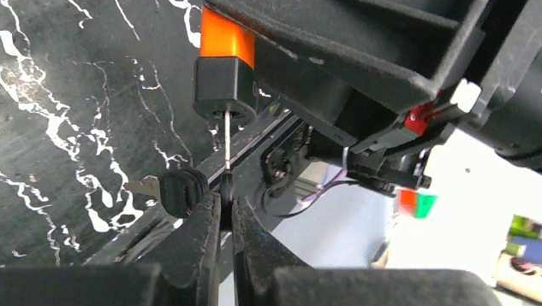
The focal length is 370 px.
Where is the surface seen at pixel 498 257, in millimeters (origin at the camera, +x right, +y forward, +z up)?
(1511, 2613, -701)

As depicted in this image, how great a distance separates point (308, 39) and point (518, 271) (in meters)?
2.977

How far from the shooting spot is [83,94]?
0.237 metres

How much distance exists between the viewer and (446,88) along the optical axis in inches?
4.88

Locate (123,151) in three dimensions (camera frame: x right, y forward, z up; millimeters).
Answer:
(-113, 274, 1)

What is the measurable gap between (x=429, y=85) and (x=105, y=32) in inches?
8.36

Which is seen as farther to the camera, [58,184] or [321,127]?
[58,184]

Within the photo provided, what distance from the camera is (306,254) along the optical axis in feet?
1.945

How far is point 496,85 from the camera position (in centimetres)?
12.0

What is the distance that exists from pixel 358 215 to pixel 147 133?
1.776ft

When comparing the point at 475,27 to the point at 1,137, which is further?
the point at 1,137

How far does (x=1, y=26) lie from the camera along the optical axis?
0.189m

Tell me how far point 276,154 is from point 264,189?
4.5 cm

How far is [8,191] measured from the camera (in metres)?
0.212

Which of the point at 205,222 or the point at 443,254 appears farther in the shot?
the point at 443,254

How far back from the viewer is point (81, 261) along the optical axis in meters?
0.267

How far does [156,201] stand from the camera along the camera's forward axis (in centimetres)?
31.2

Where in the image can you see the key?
(226, 144)
